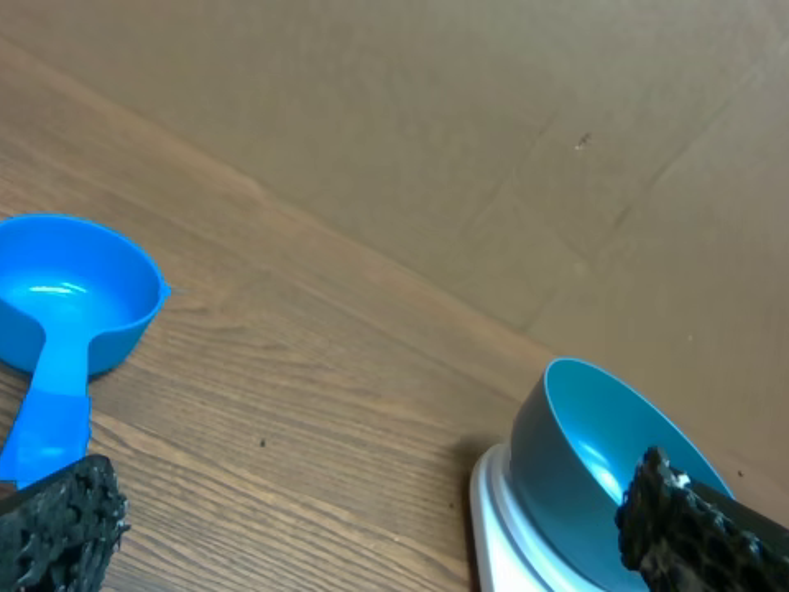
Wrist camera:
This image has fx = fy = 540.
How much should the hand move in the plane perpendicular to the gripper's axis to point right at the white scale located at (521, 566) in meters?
0.085 metres to the right, then 0.216 metres down.
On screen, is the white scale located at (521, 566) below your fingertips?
Yes.
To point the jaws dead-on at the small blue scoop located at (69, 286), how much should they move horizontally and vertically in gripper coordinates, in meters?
0.182 metres to the left, then 0.058 metres down.
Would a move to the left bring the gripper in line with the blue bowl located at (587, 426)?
No.
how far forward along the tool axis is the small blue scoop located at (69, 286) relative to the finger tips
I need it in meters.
~0.209 metres.
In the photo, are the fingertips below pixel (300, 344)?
Yes.
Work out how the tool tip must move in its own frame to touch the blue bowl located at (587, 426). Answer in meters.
0.162 metres to the right, then 0.206 metres down, then 0.264 metres forward.
